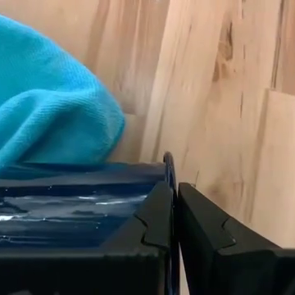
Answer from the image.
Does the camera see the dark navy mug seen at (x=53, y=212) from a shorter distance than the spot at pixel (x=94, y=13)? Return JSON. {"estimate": true}
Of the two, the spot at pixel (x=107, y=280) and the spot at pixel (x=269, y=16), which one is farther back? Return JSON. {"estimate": "spot at pixel (x=269, y=16)"}
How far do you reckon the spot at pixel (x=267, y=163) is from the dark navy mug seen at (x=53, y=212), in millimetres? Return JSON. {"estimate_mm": 165}
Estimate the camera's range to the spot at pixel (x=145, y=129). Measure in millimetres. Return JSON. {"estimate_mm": 198}
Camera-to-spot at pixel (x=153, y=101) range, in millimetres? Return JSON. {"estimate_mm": 200}
